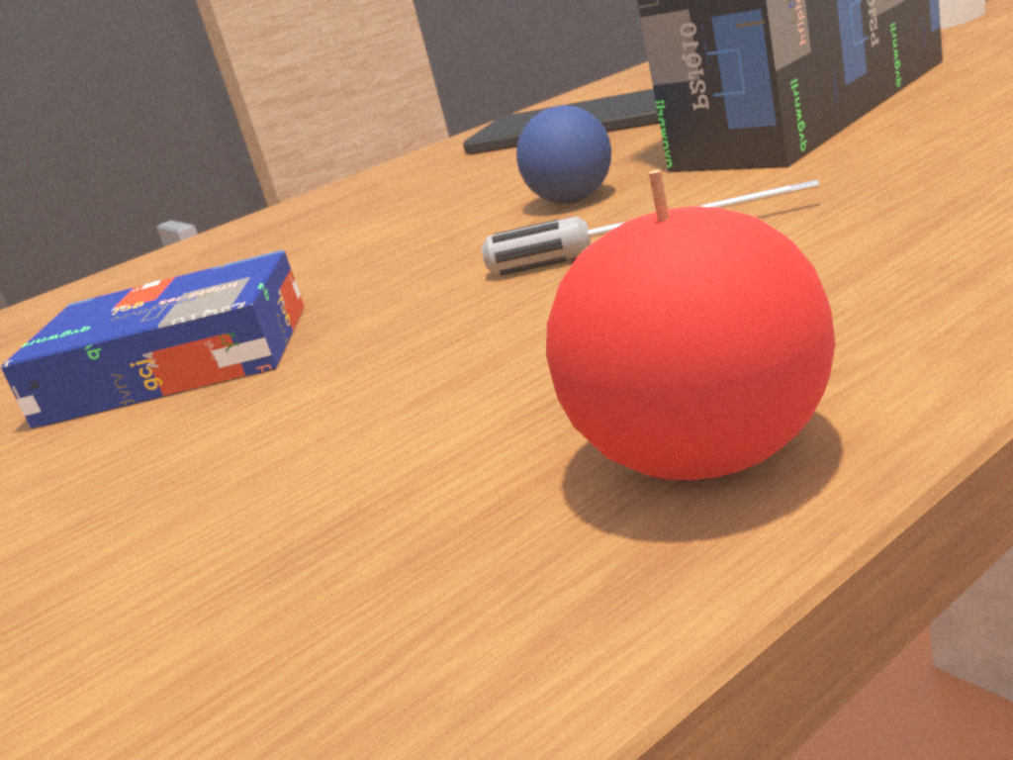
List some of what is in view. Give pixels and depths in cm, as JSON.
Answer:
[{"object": "ball", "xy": [564, 154], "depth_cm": 42.6}, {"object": "box", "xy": [157, 340], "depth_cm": 34.1}]

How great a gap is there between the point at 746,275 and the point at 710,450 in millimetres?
34

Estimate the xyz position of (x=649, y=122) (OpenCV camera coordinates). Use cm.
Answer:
(8.1, -14.5, 56.1)

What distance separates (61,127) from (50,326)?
3465 millimetres

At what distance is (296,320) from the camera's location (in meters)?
0.389

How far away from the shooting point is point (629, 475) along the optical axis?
0.226 metres

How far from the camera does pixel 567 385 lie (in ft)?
0.667

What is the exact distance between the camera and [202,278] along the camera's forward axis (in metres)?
0.385

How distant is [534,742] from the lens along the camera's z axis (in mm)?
159

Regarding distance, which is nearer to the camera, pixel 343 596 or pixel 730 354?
pixel 730 354

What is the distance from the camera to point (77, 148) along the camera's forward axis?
3.488 meters

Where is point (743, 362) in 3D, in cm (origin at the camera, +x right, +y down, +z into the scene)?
(4.4, -0.3, 18.6)

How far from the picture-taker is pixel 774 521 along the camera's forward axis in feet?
0.646

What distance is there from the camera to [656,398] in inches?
7.44

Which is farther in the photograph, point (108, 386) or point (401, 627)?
point (108, 386)

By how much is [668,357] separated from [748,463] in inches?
1.29

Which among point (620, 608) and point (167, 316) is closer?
point (620, 608)

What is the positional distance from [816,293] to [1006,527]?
0.068 m
